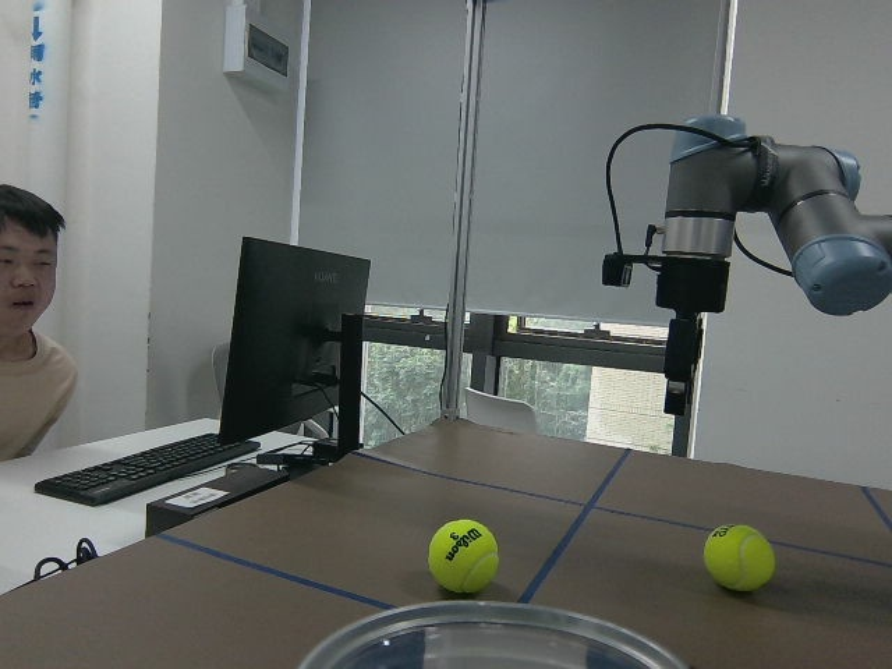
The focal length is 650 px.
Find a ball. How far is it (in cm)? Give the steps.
Position in the image: (463, 551)
Edges: (428, 556), (498, 556)
Size in the image = 498 − 428 = 70 px
Real size ≈ 6.7 cm
Distance = focal length × real size / size in the image = 650 × 6.7 / 70 = 62.2 cm
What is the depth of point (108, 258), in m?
2.23
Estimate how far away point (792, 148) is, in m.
0.70
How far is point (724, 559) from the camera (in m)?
0.66
